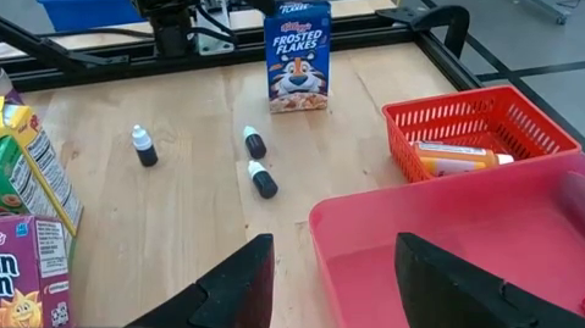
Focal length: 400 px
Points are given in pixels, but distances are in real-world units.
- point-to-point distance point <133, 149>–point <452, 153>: 34.8 cm
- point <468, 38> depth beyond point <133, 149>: 194.4 cm
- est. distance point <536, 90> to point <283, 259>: 208.9 cm
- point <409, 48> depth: 61.1 cm
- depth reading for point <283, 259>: 34.5 cm
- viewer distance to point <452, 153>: 38.2 cm
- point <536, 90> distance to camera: 197.3 cm
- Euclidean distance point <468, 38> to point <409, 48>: 208.1 cm
